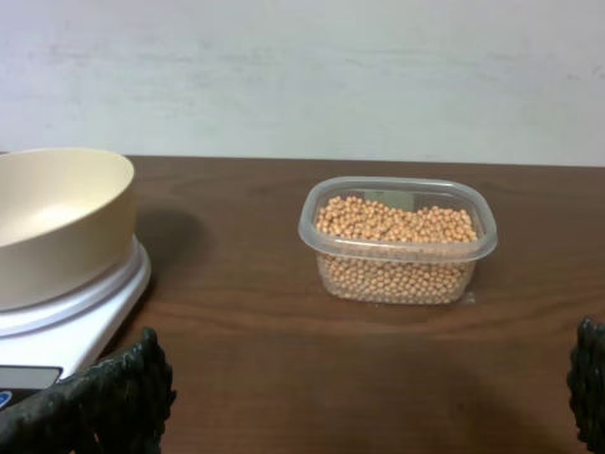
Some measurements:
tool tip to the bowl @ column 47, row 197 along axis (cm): 27
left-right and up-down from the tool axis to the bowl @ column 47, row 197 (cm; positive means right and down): -29, 6
